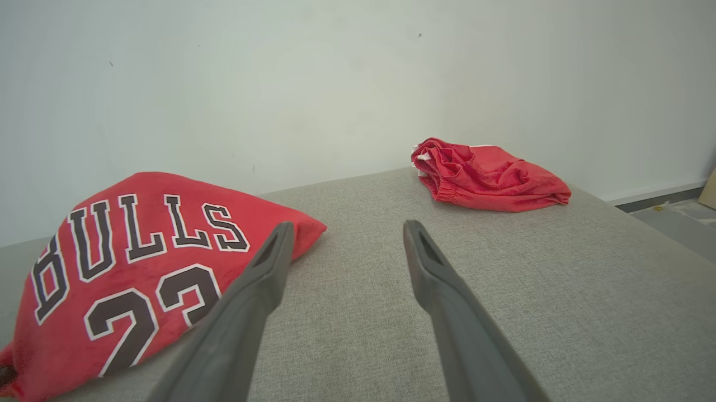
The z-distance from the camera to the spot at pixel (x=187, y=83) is 493 millimeters.
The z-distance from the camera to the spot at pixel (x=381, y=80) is 535 millimeters.
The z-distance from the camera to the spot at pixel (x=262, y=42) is 481 millimeters.
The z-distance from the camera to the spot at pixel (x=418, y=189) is 378 millimeters.
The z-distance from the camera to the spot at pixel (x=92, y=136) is 510 millimeters.
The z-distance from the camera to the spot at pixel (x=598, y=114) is 626 millimeters.
